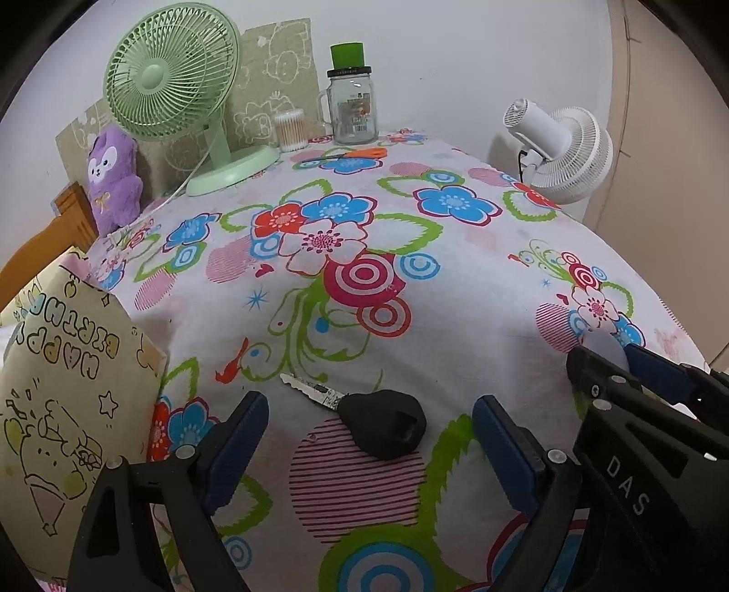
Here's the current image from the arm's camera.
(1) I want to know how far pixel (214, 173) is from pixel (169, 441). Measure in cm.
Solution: ~39.6 cm
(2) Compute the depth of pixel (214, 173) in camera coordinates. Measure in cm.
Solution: ~34.5 cm
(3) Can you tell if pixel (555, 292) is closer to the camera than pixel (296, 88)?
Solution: yep
